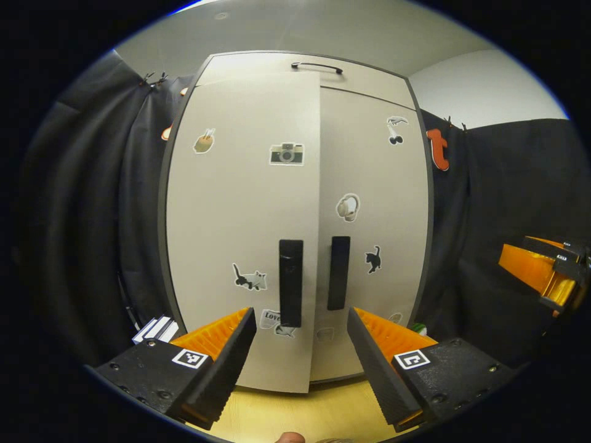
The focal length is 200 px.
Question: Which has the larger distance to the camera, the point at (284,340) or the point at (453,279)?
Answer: the point at (453,279)

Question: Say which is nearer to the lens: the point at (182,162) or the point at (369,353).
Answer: the point at (369,353)

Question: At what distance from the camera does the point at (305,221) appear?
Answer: 26 centimeters

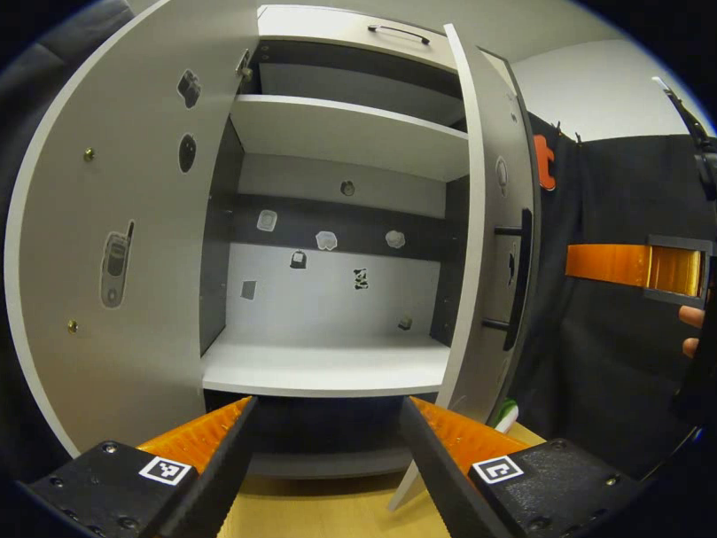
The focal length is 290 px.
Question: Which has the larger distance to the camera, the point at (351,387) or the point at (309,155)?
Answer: the point at (309,155)

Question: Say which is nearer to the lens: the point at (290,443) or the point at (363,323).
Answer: the point at (290,443)

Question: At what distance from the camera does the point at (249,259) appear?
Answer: 56 centimeters

